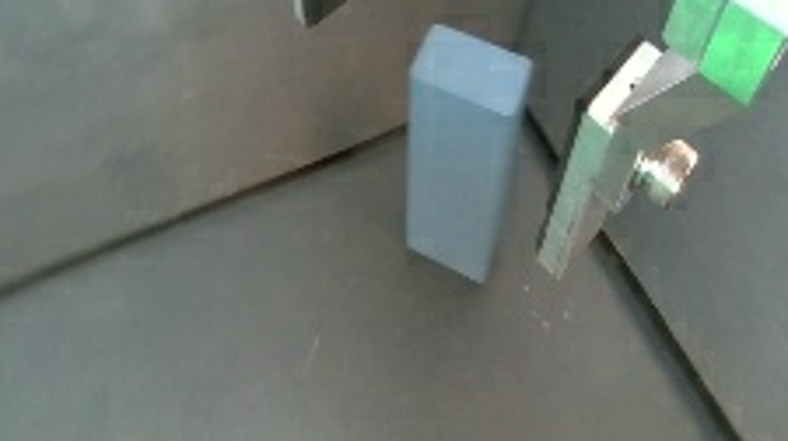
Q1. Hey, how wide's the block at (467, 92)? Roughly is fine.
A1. 5 cm

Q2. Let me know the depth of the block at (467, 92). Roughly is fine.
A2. 24 cm

